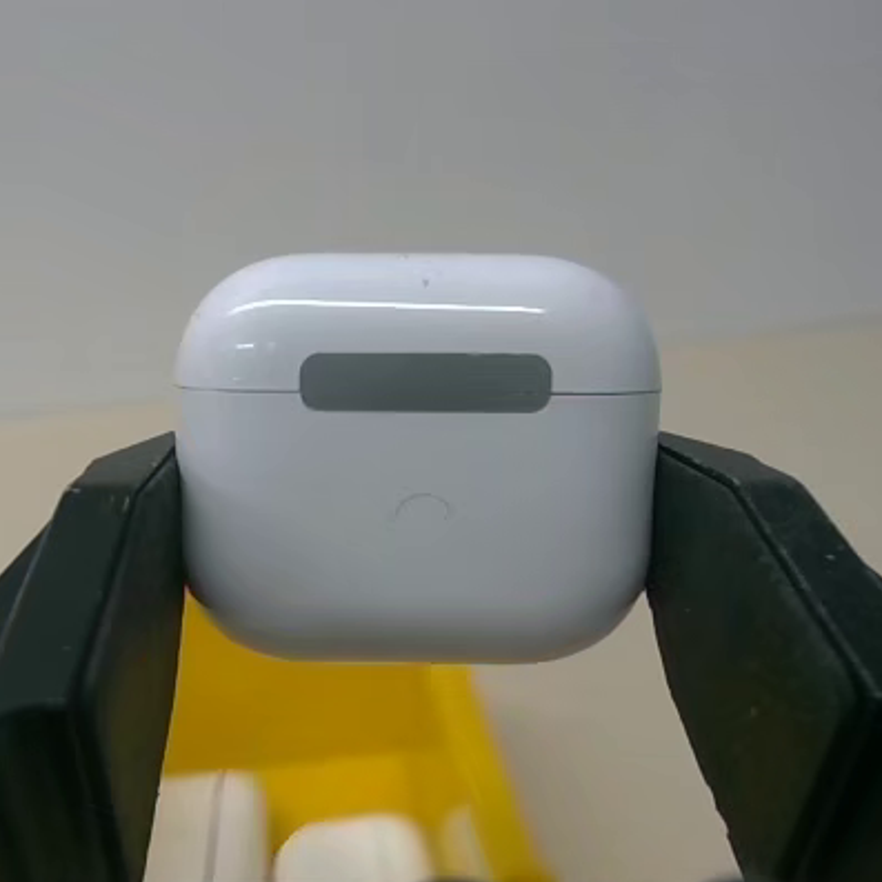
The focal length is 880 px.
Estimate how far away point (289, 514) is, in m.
0.086
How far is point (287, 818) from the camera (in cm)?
25.5
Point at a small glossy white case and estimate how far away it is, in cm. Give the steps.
Position in the image: (416, 441)
Opposite edges: (178, 458), (654, 458)
Span in pixels = 654 − 178 = 476 px
Physical span ≈ 4.7 cm
Depth = focal length × physical span ÷ span in pixels = 880 × 4.7 ÷ 476 = 8.7 cm
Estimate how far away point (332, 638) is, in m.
0.088
